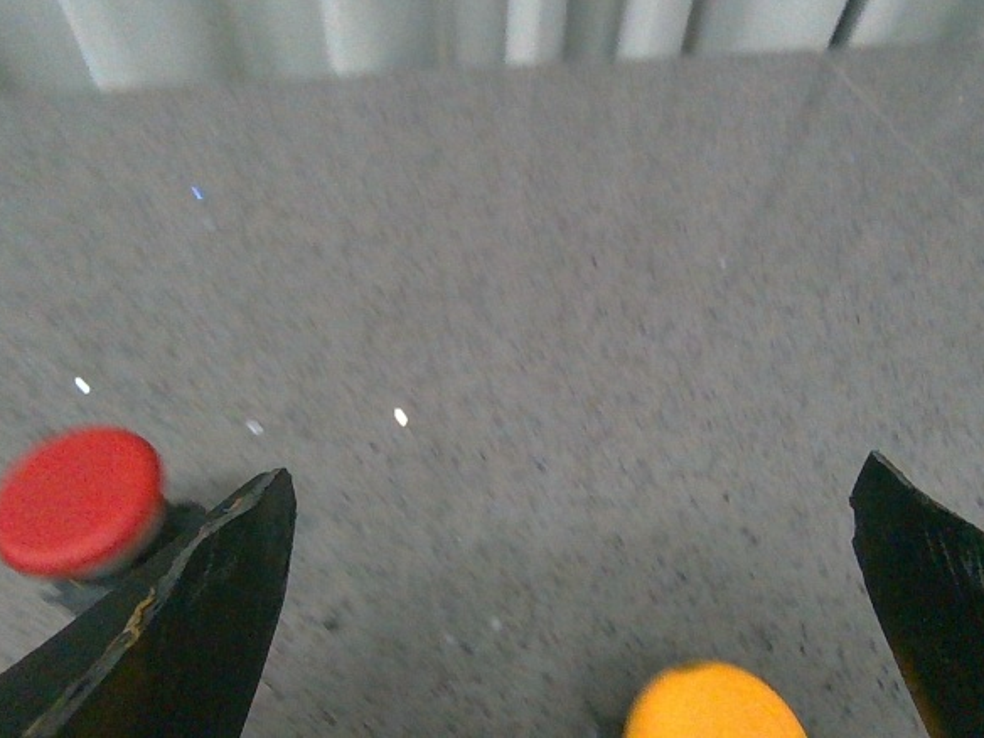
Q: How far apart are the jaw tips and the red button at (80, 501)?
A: The distance from the fingertips to the red button at (80, 501) is 118 millimeters.
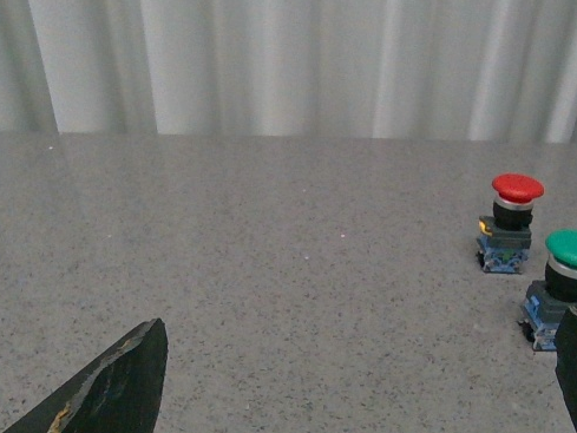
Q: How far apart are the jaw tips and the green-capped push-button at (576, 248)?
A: The distance from the fingertips to the green-capped push-button at (576, 248) is 236 millimeters.
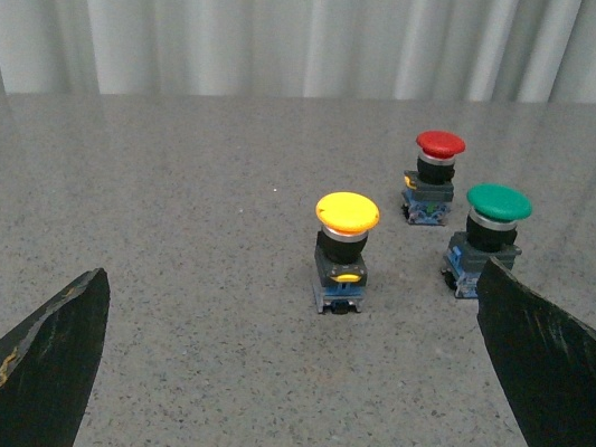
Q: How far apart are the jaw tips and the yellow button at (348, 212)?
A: The distance from the fingertips to the yellow button at (348, 212) is 181 millimeters.
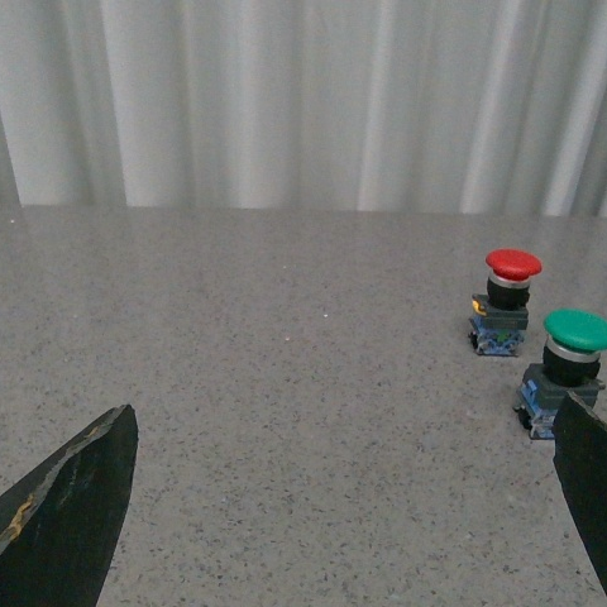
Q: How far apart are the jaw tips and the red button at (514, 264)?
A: The distance from the fingertips to the red button at (514, 264) is 295 millimeters.
